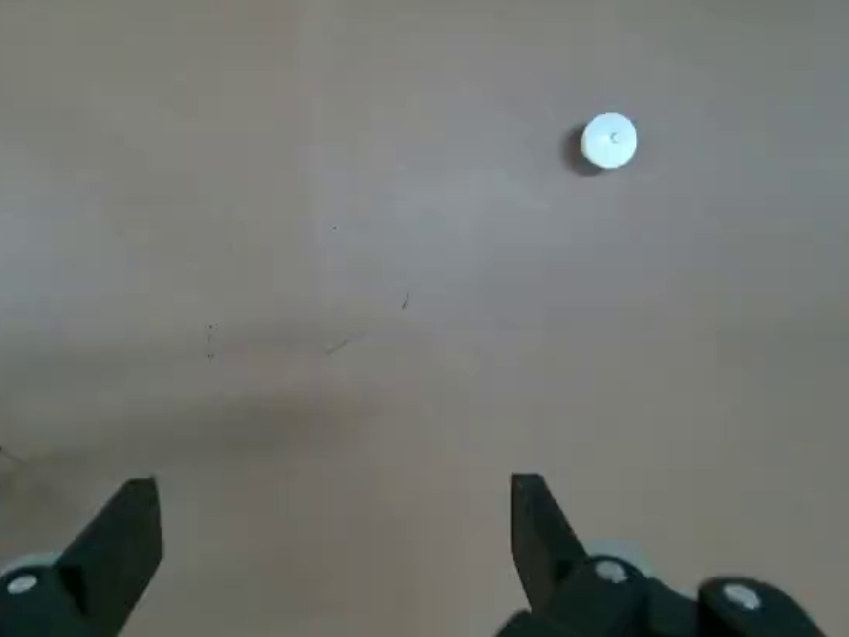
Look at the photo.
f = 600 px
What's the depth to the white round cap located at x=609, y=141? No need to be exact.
0.55 m.

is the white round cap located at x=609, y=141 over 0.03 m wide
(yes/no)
Yes.

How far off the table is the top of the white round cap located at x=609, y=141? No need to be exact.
0.04 m.

